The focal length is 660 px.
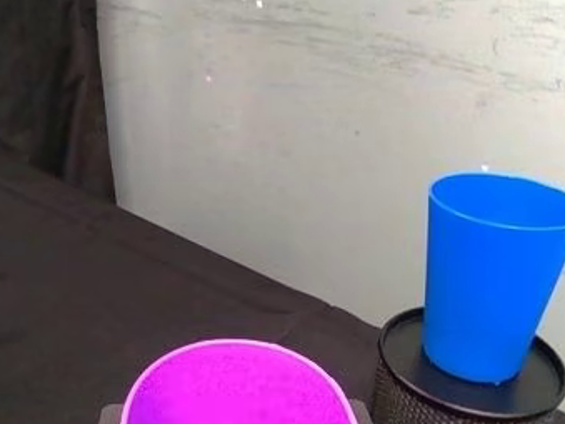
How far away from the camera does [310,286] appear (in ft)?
3.116

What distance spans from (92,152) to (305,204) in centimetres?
35.5

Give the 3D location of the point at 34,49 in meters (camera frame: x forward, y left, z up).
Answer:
(0.868, 0.342, 0.225)

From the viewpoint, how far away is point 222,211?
100.9cm

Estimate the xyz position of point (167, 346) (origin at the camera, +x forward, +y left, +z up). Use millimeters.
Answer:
(471, 84, -98)

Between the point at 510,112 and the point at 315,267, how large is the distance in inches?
13.38

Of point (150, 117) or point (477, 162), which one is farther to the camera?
point (150, 117)

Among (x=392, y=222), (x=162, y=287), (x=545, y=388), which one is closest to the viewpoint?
(x=545, y=388)

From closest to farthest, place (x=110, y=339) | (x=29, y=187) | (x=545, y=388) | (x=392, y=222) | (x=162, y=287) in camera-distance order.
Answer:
(x=545, y=388), (x=110, y=339), (x=162, y=287), (x=29, y=187), (x=392, y=222)

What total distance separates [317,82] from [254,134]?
0.131m

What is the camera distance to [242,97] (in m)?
0.917

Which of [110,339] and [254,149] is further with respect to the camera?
[254,149]

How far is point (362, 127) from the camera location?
0.820 metres

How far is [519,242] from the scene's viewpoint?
0.277 metres

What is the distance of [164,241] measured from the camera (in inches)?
24.25

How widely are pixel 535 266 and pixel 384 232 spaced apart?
1.850ft

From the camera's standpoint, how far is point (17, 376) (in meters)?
0.422

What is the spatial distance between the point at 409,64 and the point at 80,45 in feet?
1.564

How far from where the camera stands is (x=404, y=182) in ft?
2.651

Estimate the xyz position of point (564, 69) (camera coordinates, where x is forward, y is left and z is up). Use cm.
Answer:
(67.2, -26.7, 13.7)

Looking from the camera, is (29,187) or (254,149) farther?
(254,149)

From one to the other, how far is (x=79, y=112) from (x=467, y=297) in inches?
31.19

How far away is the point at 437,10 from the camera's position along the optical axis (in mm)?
724
